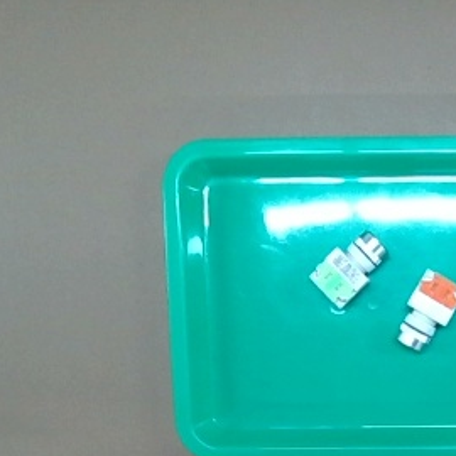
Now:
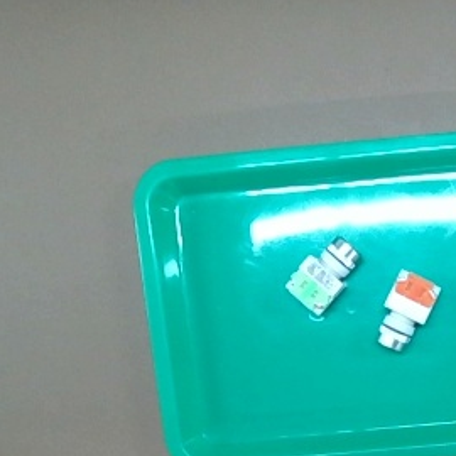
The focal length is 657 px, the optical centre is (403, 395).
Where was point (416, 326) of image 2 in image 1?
[437, 327]
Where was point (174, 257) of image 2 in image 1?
[199, 238]
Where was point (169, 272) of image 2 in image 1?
[193, 253]
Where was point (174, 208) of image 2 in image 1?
[203, 189]
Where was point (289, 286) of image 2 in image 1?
[313, 276]
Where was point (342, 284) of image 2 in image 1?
[366, 279]
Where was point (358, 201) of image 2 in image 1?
[389, 197]
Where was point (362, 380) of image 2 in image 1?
[378, 377]
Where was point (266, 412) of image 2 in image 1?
[278, 402]
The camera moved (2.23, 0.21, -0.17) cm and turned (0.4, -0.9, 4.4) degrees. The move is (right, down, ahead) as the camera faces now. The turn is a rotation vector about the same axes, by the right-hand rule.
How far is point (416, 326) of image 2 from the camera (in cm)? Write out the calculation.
In image 1: (437, 327)
Lens distortion: small
Without the rotation = (437, 327) rotated by (-0.4, 0.9, -4.4) degrees = (442, 329)
Parallax in x = 442 - 416 = 26 px
Pixels from centre = 442 - 403 = 39 px
Depth = (focal length * move right - pixels from centre * move ahead) / parallax = (657 * 2.23 - 39 * (-0.17)) / 26 = (1465.11 - (-6.63)) / 26 = 1471.74 / 26 = 56.6 cm
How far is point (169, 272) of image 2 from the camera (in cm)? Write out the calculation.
In image 1: (193, 253)
Lens distortion: small
Without the rotation = (193, 253) rotated by (-0.4, 0.9, -4.4) degrees = (195, 275)
Parallax in x = 195 - 169 = 26 px
Pixels from centre = 195 - 403 = -208 px
Depth = (focal length * move right - pixels from centre * move ahead) / parallax = (657 * 2.23 - (-208) * (-0.17)) / 26 = (1465.11 - 35.36) / 26 = 1429.75 / 26 = 55.0 cm
